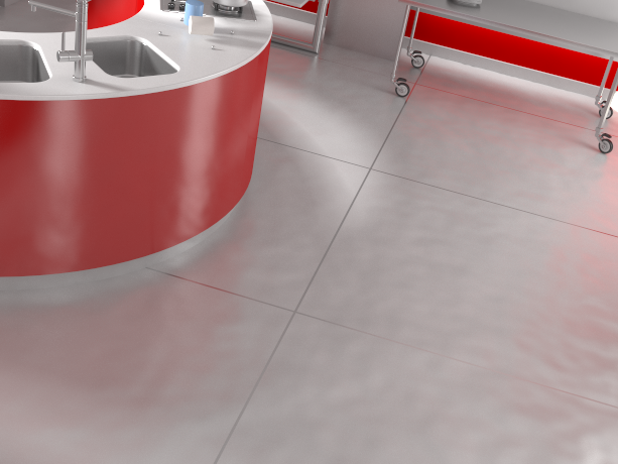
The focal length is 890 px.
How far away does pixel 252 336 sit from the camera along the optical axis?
3.67 meters

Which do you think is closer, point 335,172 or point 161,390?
point 161,390

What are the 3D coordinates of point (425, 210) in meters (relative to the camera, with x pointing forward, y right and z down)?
(4.80, 0.63, -0.12)

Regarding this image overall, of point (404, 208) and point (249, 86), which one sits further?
point (404, 208)

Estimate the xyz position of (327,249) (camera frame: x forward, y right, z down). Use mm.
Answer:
(4314, 89, 85)

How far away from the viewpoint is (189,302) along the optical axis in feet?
12.5

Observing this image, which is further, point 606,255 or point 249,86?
point 606,255

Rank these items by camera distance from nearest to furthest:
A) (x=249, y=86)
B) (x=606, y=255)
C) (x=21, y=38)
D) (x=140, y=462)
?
(x=140, y=462)
(x=21, y=38)
(x=249, y=86)
(x=606, y=255)

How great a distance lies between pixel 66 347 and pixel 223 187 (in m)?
1.06

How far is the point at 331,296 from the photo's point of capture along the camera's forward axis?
3997 mm

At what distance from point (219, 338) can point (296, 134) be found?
2007 mm

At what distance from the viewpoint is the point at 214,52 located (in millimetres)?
3856

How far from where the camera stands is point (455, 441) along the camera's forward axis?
3.33m

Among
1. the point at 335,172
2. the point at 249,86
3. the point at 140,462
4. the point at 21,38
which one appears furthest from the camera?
the point at 335,172

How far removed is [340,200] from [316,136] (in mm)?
744

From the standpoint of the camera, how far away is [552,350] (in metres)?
3.90

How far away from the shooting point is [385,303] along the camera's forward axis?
4.01 m

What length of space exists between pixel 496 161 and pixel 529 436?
7.90 ft

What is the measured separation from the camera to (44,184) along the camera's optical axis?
3434 mm

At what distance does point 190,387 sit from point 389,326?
0.95 m

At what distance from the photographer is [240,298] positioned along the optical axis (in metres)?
3.88

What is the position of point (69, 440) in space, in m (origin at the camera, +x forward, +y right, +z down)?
(3.07, -0.80, 0.70)

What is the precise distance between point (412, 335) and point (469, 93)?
3013 mm
